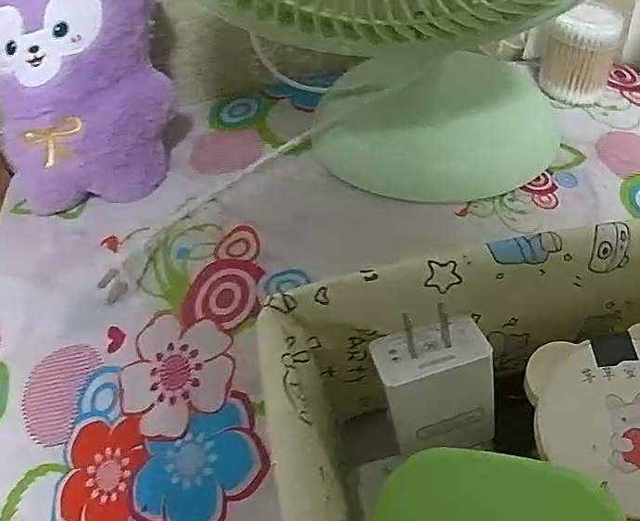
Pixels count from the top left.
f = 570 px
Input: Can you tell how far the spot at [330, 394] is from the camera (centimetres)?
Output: 22.7
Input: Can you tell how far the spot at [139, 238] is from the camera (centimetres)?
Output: 37.2
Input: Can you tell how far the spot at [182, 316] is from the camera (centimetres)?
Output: 32.2
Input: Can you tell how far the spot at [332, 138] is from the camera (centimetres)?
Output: 38.6
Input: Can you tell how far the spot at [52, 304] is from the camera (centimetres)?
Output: 35.0
